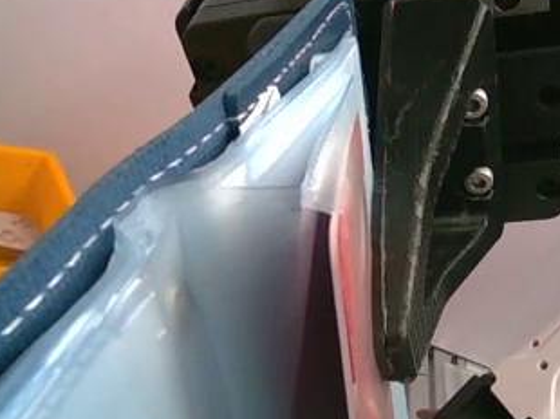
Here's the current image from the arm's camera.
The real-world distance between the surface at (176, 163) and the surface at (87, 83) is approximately 69.8 cm.
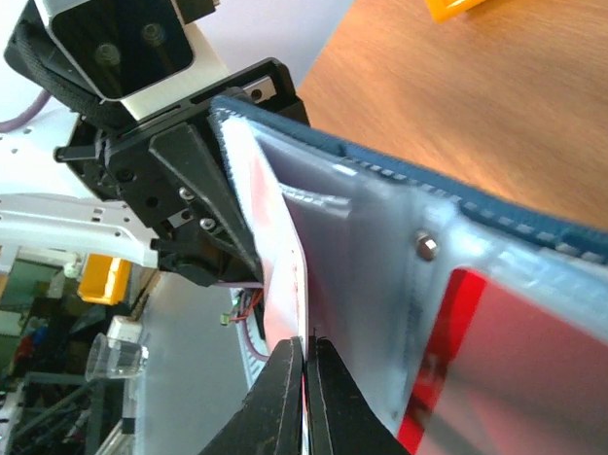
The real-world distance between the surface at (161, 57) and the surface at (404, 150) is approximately 28.1 cm.
